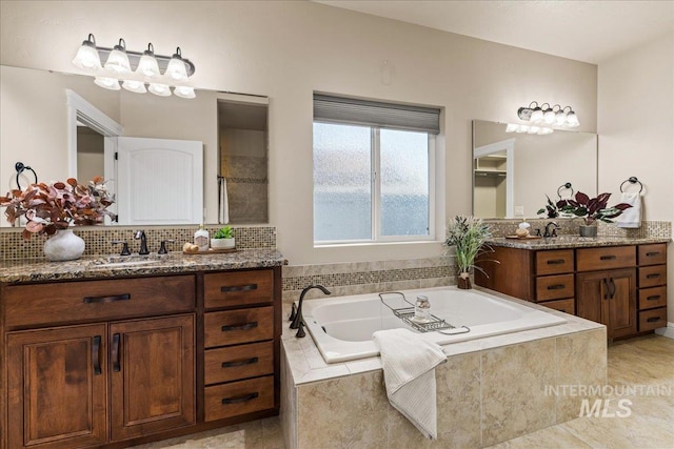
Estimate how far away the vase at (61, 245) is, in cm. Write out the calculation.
Edges: (43, 245), (85, 245)
Physical span ≈ 22.1 cm
Apparent span = 85 − 43 = 42 px
Focal length ≈ 330 px
Depth = focal length × physical span / apparent span = 330 × 22.1 / 42 = 173.6 cm
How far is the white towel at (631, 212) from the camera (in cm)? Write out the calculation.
Edges: (629, 192), (628, 228)
Physical span ≈ 33.3 cm
Apparent span = √((629 − 628)² + (228 − 192)²) = 36 px
Depth = focal length × physical span / apparent span = 330 × 33.3 / 36 = 305.2 cm
